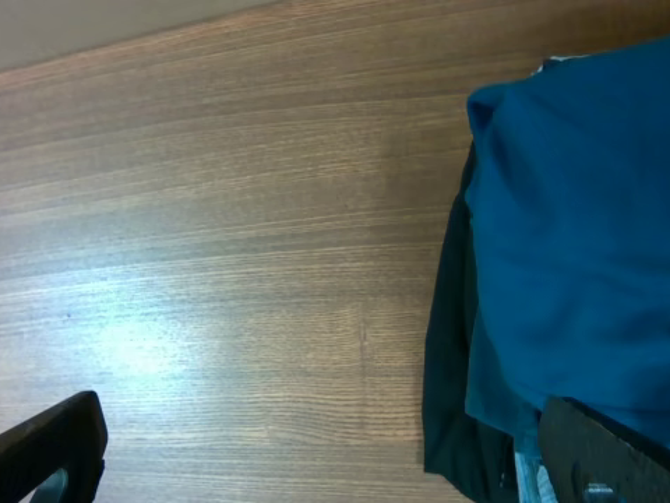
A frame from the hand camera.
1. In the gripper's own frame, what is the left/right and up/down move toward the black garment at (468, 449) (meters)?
0.087 m to the right, 0.166 m down.
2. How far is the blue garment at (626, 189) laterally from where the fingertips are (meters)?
0.131 m to the right.
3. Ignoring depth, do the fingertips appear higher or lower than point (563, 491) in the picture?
Higher.
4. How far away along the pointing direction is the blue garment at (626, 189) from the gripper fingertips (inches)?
4.9 in.
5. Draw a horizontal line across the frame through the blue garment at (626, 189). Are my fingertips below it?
Yes.
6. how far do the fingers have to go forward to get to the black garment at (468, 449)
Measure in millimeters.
140 mm.
